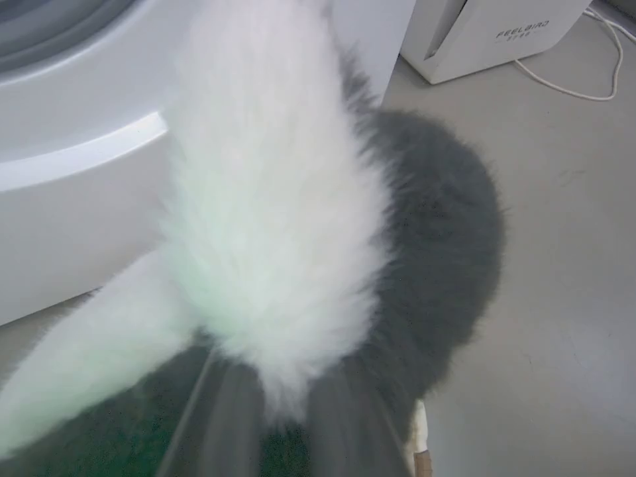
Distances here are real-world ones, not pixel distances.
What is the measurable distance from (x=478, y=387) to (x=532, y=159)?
0.444m

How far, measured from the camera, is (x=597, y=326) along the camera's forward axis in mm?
473

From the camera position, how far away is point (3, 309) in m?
0.342

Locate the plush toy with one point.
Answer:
(276,199)

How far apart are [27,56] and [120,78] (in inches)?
2.18

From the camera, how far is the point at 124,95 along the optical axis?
0.763 feet

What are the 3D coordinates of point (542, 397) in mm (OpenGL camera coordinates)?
(278, -197, -420)

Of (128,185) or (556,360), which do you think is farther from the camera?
(556,360)

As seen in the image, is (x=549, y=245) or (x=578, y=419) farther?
(x=549, y=245)

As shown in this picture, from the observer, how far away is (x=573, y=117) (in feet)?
2.300

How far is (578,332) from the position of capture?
0.467 meters

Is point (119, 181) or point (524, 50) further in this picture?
point (524, 50)

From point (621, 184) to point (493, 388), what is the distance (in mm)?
485

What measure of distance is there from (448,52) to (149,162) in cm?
59.7

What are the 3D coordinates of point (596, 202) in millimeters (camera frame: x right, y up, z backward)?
(489, 64, -591)

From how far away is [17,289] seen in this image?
1.069 feet

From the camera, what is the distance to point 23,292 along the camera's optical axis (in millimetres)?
335

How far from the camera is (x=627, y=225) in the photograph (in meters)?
0.569
